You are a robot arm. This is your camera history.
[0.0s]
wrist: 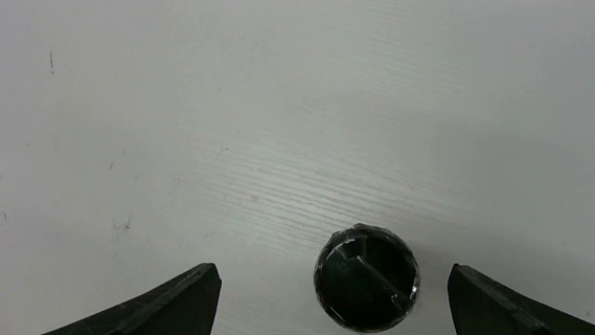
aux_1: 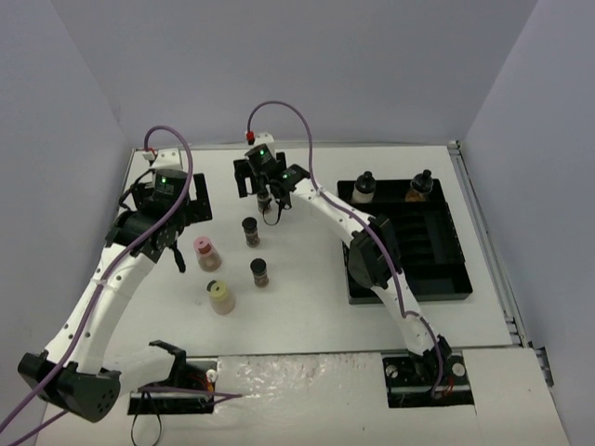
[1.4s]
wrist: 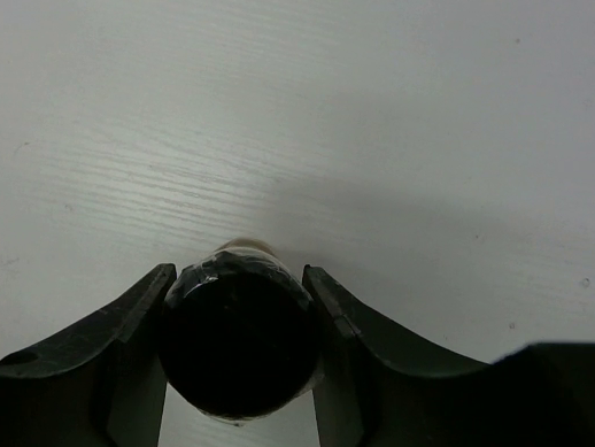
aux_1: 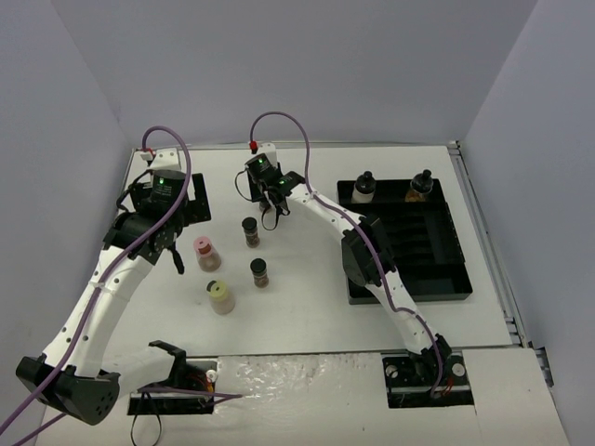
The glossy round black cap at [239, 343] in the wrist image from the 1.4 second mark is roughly 0.040 m across.
